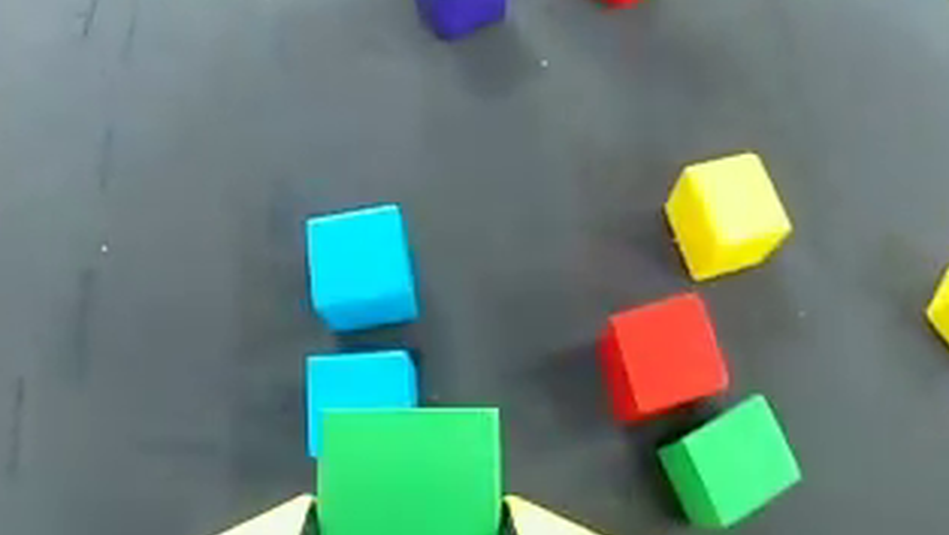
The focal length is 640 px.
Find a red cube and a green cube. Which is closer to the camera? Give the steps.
Red cube: pixel (663, 358), depth ≈ 17.8 cm
Green cube: pixel (409, 479), depth ≈ 10.3 cm
Depths: 10.3 < 17.8
Answer: green cube
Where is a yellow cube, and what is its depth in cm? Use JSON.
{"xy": [723, 207], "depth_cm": 19.1}
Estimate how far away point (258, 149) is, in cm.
25.6
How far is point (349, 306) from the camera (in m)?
0.203
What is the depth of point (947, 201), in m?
0.210
